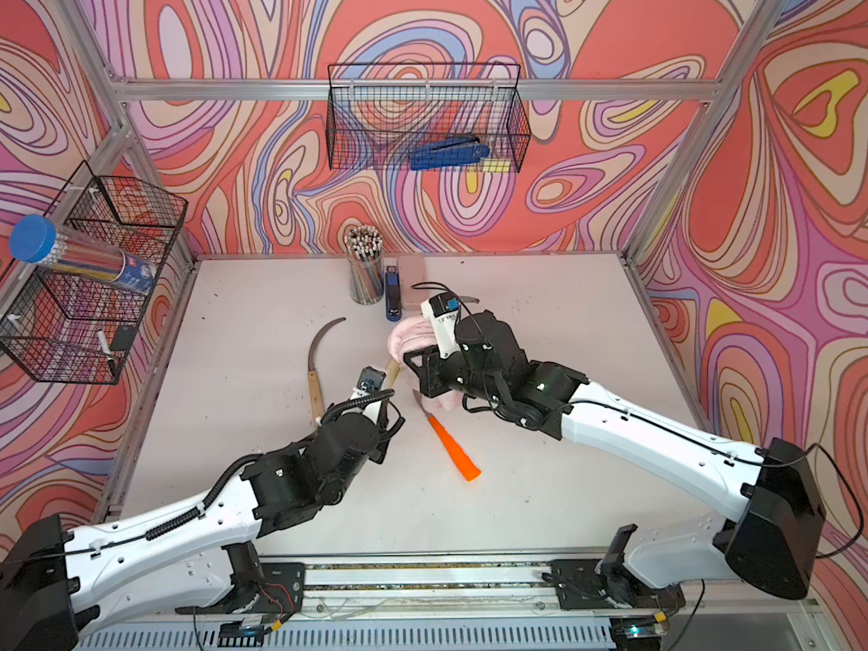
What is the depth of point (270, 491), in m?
0.543
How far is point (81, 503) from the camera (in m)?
0.837
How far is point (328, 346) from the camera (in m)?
1.055
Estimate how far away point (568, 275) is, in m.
1.188
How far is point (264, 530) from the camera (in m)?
0.522
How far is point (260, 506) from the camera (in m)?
0.519
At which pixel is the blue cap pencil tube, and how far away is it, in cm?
(118, 265), 74.2 cm
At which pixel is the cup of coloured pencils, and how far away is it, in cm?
(366, 275), 105.1 cm
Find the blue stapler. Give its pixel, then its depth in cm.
(392, 278), 114.0 cm
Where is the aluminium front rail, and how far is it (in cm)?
(290, 587), 74.3 cm
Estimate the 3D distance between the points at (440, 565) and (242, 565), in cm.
33.0
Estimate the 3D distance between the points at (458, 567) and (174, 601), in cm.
43.9
